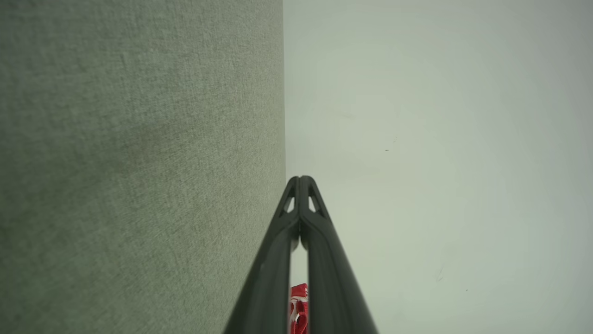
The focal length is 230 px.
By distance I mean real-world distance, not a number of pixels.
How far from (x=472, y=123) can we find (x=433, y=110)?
0.07 metres

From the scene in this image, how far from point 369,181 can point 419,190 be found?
0.301ft

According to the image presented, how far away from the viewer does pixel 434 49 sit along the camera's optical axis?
348 mm

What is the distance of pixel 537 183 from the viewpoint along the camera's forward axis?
38.5 centimetres

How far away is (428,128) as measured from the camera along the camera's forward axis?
0.38 metres

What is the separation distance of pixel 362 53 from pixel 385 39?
4.1 centimetres

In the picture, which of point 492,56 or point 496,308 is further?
point 496,308

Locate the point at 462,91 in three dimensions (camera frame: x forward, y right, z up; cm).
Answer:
(35.5, 27.4, 11.4)

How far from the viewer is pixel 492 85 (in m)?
0.35

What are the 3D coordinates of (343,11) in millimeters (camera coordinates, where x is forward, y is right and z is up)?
(365, 81, 249)

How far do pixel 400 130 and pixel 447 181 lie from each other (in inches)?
5.13

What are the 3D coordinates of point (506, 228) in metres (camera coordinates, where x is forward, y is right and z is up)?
(0.401, 0.399, -0.126)

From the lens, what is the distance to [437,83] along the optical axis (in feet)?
1.18

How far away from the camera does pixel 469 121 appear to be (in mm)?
365

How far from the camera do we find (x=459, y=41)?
337 millimetres

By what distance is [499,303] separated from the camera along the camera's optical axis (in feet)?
1.51

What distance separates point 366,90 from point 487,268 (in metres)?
0.43

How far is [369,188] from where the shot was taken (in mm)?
440

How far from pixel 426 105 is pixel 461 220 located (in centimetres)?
22.9
